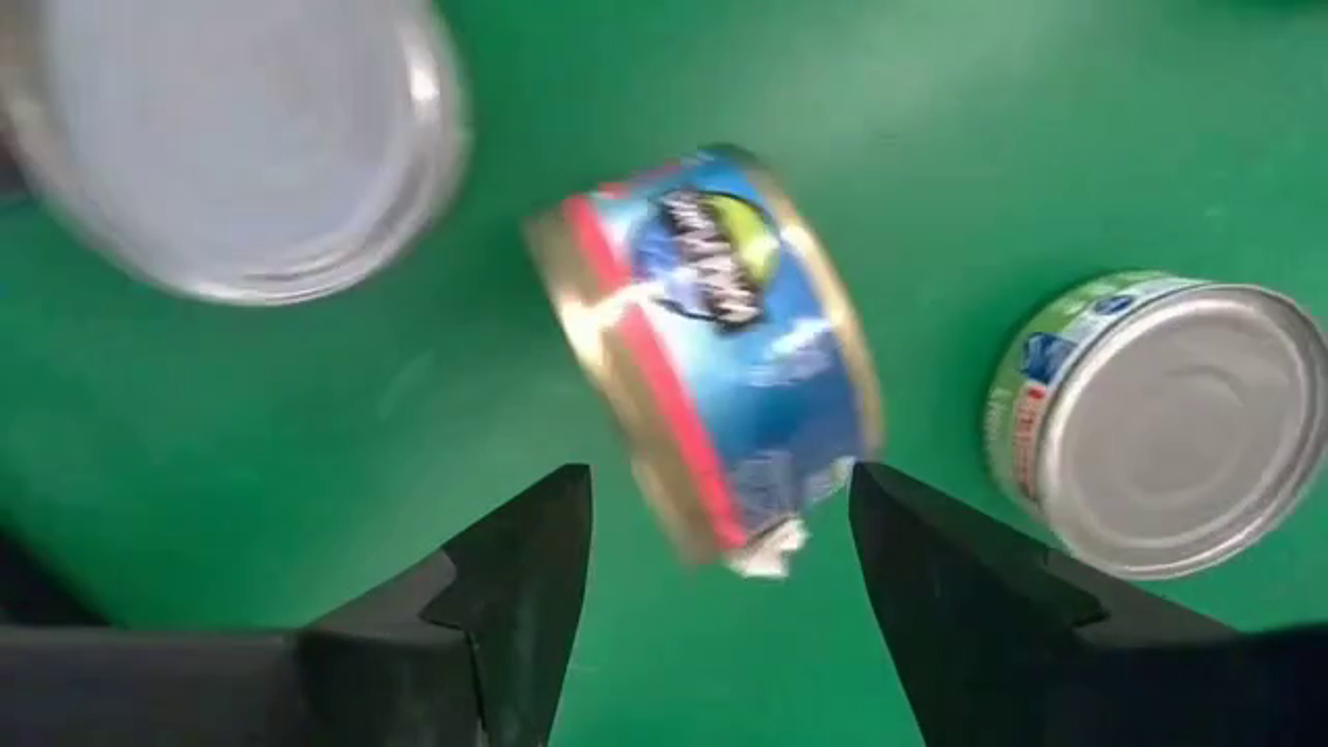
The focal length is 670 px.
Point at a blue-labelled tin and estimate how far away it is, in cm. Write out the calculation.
Pixel: (706, 355)
Edges: (616, 417), (849, 302)
Span in the image = sqrt((849 - 616)^2 + (417 - 302)^2) = 260 px
Actual span ≈ 4.0 cm
Distance = focal length * actual span / span in the image = 670 * 4.0 / 260 = 10.3 cm
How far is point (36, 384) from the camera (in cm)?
17.8
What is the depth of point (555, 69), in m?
0.166
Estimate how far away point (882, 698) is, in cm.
23.9
